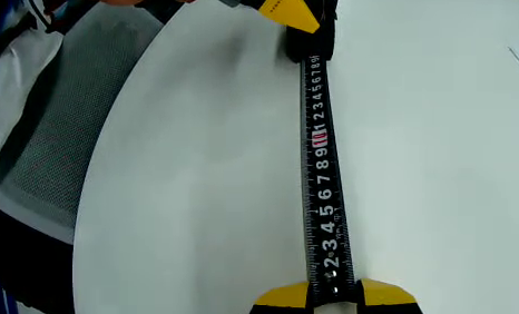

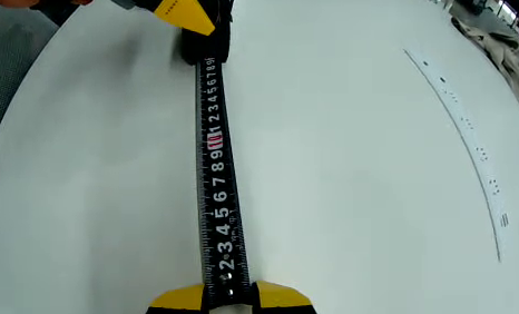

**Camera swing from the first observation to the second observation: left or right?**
Right.

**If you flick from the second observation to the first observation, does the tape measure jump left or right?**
Right.

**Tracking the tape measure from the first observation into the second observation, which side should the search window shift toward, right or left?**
Left.

